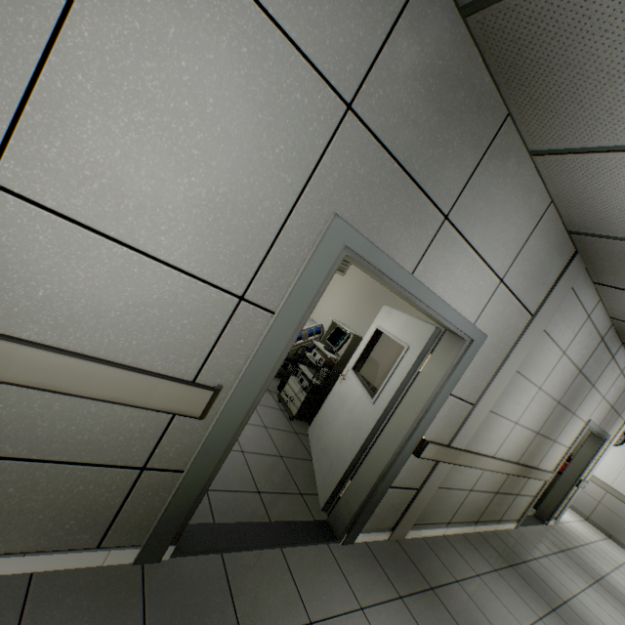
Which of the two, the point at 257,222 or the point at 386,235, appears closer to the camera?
the point at 257,222

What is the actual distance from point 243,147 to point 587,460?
8207 millimetres

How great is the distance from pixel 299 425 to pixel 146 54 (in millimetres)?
4193

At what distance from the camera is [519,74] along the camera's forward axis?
1603 millimetres

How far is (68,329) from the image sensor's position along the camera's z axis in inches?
47.6

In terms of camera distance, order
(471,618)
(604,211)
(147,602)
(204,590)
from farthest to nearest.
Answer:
(471,618) → (604,211) → (204,590) → (147,602)

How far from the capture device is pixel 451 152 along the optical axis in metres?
1.78

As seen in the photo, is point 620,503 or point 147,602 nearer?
point 147,602

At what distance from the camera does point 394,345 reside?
4512mm

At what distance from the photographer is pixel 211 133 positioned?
1198 millimetres

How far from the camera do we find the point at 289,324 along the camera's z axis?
1.64 meters

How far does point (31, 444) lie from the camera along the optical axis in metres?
1.29

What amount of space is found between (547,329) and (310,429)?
3010 mm

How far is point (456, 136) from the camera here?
176cm

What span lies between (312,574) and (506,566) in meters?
3.17

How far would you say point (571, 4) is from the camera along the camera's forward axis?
122 centimetres

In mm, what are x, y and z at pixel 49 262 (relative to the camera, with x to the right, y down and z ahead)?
(-933, -178, 1107)

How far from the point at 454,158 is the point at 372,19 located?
0.83 metres

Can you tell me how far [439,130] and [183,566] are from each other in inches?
114

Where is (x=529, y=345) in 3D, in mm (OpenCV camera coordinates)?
(2124, 320, 3055)

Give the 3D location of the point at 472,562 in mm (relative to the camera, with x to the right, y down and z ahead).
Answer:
(1824, 2862, 3570)

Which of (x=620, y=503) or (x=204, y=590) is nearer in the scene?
(x=204, y=590)

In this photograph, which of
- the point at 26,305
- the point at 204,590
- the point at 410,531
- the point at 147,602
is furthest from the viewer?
the point at 410,531
